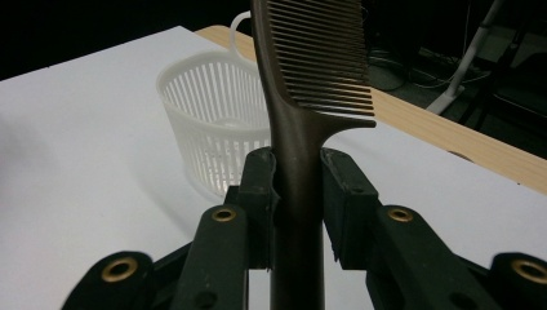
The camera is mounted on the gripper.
Farther one, the basket at pixel [213, 129] or the dark brown comb at pixel [303, 97]?

basket

depth from camera for the surface at [437, 128]
Answer in millimeters. No need to be exact. Just the number.

372

The surface at [287, 221] is it farther from camera than the surface at [172, 67]? Write 1 for yes and 0 for no.

0

Next, the distance between the basket at pixel [213, 129] and the dark brown comb at pixel [303, 97]. Answer in millimeters. No need to be exact. Just the number.

123

Depth of the surface at [123, 140] from the viewer? Answer in millimeters. No need to be exact. Just the number.

329

Find out if the surface at [290, 255] is farther than 98mm from the camera
Write 1 for yes and 0 for no.

0

How far do you reckon the surface at [172, 67] is from the surface at [488, 204]? Answer in millimeters. No need to be exact. Just the number.

323

